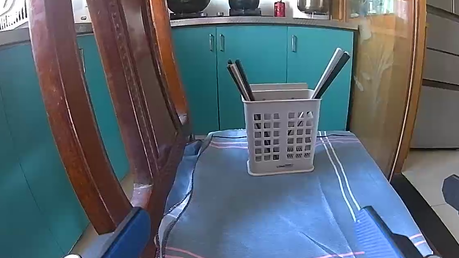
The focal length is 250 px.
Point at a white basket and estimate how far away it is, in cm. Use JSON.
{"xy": [281, 119], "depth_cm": 45.1}
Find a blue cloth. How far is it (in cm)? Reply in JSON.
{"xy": [256, 250], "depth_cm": 31.6}
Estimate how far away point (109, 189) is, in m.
0.195
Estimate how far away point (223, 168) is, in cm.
50.2
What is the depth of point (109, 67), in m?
0.257
